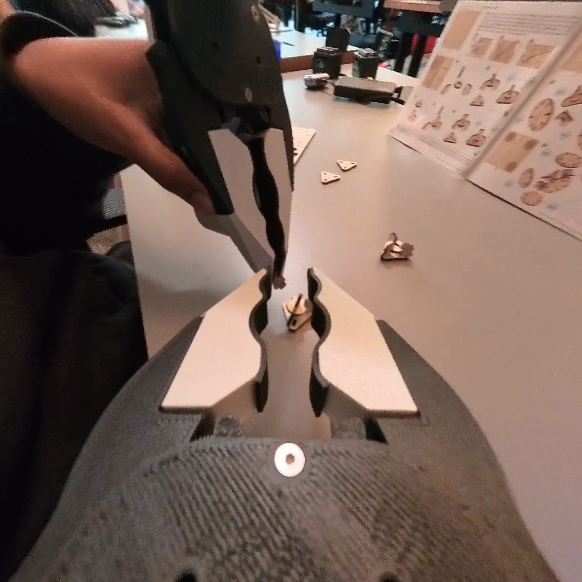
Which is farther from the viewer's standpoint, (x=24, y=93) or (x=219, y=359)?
(x=24, y=93)

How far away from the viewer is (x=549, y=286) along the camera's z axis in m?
0.229

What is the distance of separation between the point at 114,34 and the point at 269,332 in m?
1.677

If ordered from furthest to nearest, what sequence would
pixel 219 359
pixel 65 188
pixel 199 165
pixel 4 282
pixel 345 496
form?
1. pixel 65 188
2. pixel 4 282
3. pixel 199 165
4. pixel 219 359
5. pixel 345 496

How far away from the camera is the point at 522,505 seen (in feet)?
0.447

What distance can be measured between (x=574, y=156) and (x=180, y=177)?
15.59 inches

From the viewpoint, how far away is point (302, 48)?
0.790m

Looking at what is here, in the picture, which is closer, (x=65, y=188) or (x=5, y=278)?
(x=5, y=278)

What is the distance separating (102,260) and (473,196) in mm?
456

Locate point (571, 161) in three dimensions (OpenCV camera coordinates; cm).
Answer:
(30.4, -14.1, 26.5)

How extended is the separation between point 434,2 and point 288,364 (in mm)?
2446

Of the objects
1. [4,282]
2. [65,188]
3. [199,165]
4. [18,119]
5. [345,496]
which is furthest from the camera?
[65,188]

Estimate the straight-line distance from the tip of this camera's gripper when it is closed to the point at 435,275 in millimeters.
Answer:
168

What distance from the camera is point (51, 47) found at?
5.06 inches

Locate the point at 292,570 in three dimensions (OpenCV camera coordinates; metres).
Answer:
(0.000, 0.043, 0.037)

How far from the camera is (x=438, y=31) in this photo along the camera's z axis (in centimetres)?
157.2

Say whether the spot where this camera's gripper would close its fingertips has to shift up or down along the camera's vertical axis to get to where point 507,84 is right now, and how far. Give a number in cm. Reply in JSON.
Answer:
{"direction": "up", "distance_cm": 24.0}

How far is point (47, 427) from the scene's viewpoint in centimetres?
15.0

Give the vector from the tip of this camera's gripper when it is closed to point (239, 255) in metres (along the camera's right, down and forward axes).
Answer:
(-0.056, -0.024, 0.109)

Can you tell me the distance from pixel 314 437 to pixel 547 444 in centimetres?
14.6

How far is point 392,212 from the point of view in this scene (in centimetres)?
30.4

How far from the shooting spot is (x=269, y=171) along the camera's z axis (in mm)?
156

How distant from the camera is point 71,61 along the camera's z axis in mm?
129

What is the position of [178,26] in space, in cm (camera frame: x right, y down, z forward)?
(-4.6, -10.9, 10.0)

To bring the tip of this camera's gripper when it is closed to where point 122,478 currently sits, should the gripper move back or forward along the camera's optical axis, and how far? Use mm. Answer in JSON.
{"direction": "back", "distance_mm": 102}

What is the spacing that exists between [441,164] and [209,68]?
383 mm

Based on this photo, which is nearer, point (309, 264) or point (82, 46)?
point (82, 46)
